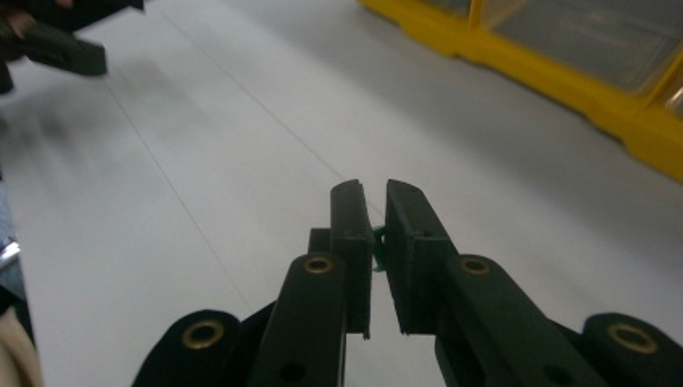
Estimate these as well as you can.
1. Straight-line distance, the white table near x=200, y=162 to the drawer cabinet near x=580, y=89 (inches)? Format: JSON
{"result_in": 10.2}
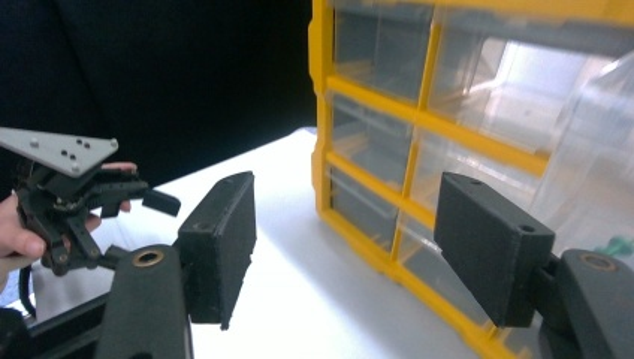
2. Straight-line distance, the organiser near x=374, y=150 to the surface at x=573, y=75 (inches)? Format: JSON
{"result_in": 7.2}
